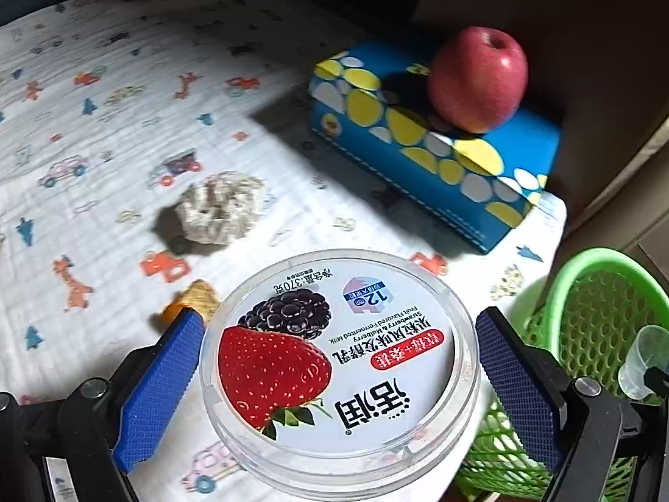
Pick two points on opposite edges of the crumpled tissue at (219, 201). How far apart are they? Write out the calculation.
Actual span ≈ 5.2 cm
Opposite edges: (207, 177), (238, 239)
Span in pixels = √((238 - 207)² + (239 - 177)²) = 69 px
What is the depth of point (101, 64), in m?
0.386
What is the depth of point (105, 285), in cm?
24.1
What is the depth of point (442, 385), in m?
0.094
